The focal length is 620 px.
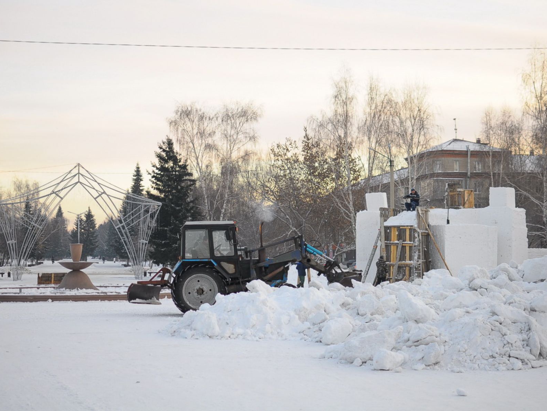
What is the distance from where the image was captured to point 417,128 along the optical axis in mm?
33363

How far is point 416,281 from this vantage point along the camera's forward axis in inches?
536

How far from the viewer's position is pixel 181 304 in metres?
13.7

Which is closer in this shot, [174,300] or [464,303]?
[464,303]

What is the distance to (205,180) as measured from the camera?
129ft

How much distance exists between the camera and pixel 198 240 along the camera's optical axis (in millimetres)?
14261

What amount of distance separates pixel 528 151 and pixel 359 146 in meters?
16.2

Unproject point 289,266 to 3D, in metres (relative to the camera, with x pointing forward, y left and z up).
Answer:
(14.32, -0.38, -1.39)

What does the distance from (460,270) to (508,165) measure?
32.4 meters

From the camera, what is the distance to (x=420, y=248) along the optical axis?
19.4 metres

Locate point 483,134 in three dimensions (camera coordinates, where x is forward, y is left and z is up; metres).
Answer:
(44.98, -15.26, 5.13)

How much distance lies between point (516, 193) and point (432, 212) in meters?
22.2

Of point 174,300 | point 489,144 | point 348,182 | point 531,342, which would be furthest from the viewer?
point 489,144

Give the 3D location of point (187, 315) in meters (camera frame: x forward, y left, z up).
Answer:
(11.07, 1.51, -1.94)

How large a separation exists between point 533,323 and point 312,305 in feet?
12.3

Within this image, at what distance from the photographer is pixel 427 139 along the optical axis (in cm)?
3370

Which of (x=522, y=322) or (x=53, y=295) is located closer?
(x=522, y=322)

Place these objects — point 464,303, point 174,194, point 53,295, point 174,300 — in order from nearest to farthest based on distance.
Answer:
point 464,303
point 174,300
point 53,295
point 174,194

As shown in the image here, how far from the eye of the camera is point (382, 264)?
1944 cm

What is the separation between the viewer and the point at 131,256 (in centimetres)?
3380

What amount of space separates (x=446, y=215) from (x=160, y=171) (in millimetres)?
22991

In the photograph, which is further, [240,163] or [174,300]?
[240,163]

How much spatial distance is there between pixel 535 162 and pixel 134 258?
2363cm
